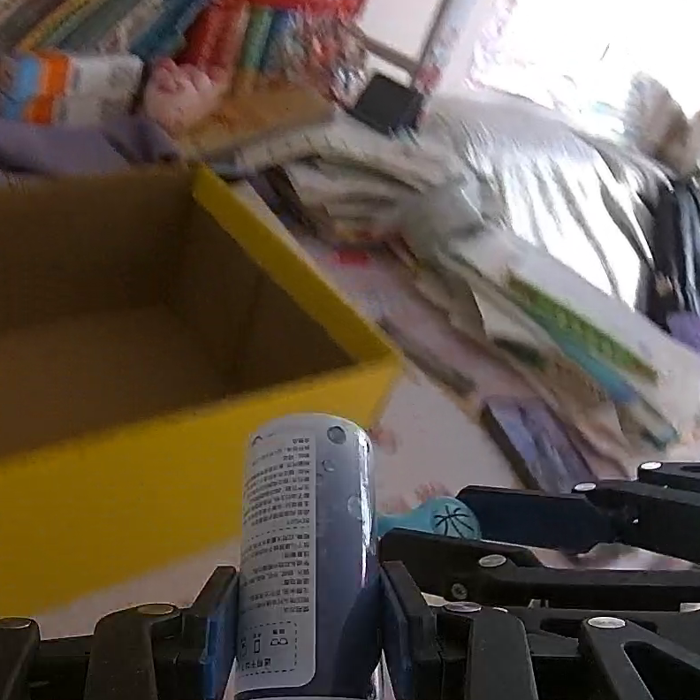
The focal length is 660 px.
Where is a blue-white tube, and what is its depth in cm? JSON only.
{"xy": [309, 561], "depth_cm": 13.4}
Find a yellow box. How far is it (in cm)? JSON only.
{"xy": [137, 508], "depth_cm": 27.8}
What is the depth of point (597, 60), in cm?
146.3
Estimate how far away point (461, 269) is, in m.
0.622
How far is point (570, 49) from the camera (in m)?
1.376
